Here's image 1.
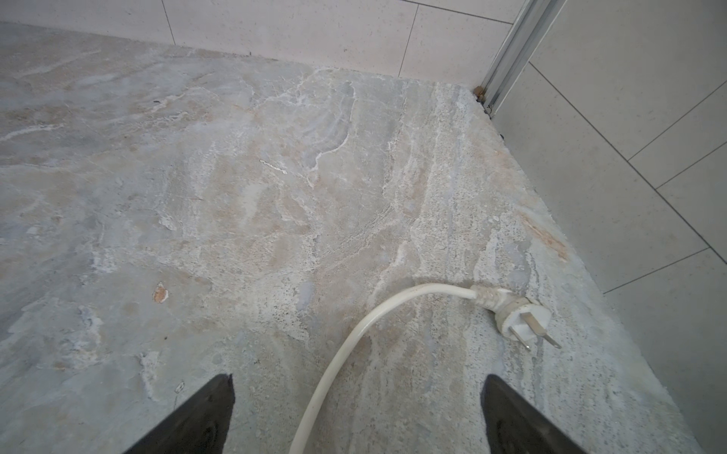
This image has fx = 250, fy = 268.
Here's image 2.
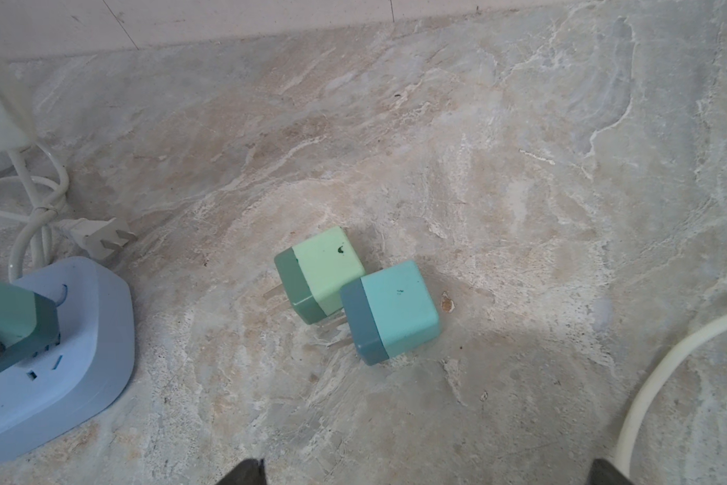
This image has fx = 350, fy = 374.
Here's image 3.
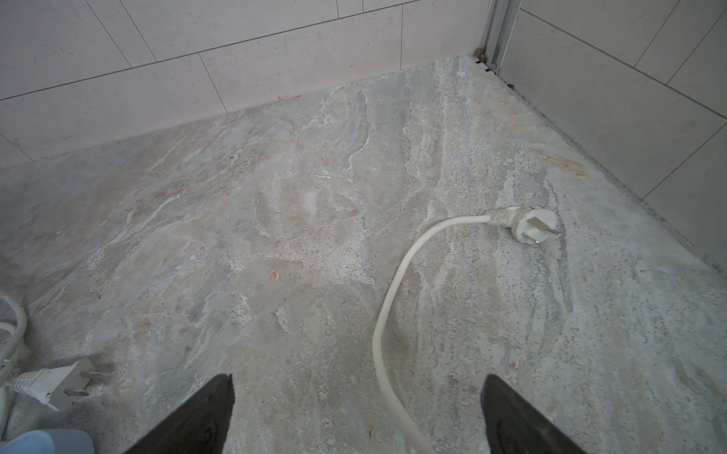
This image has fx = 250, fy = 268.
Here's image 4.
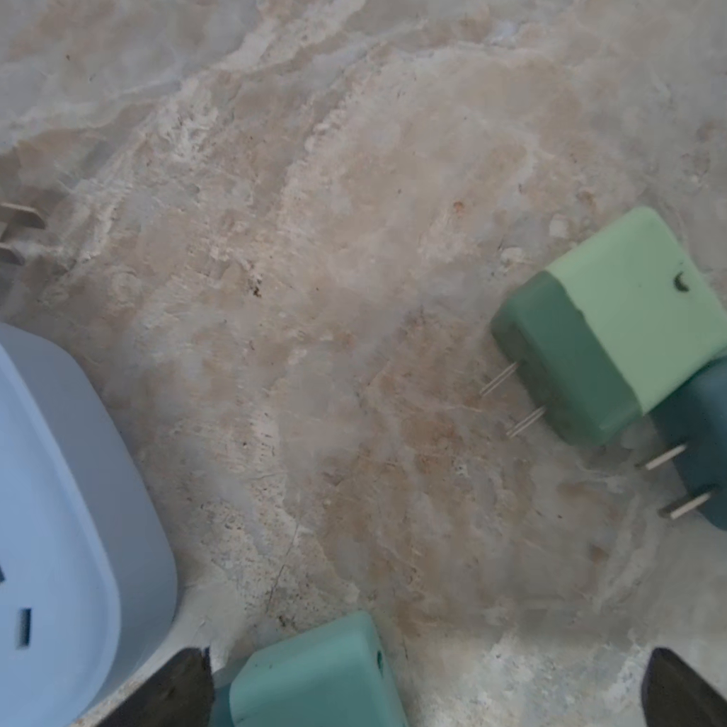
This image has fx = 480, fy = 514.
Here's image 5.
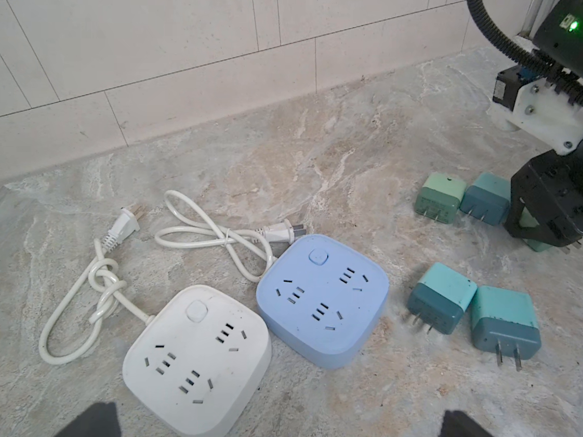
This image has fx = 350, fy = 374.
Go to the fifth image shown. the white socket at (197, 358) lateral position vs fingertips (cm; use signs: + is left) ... +6
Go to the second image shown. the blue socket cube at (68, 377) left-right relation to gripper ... left
